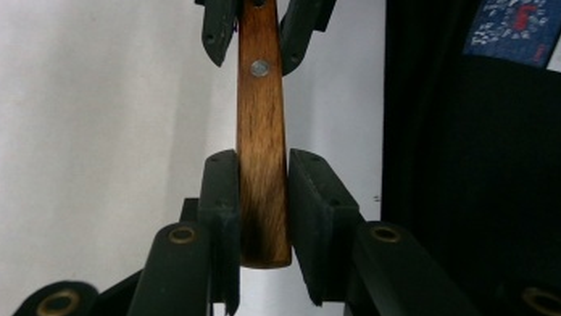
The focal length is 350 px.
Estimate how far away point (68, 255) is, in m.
0.168
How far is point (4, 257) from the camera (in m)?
0.169
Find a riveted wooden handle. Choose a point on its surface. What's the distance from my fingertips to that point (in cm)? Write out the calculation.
Where the fingertips would meet: pixel (263, 178), depth ≈ 11.4 cm
Riveted wooden handle: pixel (260, 141), depth ≈ 9.2 cm
Forward = object depth - fingertip depth = 9.2 - 11.4 = -2.2 cm
Right of the fingertips ≈ -0.3 cm
Down from the fingertips ≈ -1.1 cm
Distance = sqrt(forward^2 + right^2 + down^2) = sqrt((-2.2)^2 + (-0.3)^2 + (-1.1)^2) = 2.5 cm
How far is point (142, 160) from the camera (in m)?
0.174
